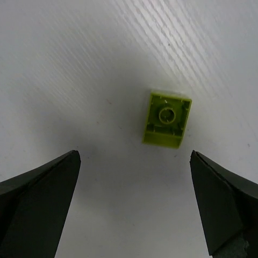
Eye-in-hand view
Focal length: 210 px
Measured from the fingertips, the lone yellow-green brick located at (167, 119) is 4.1 centimetres away.
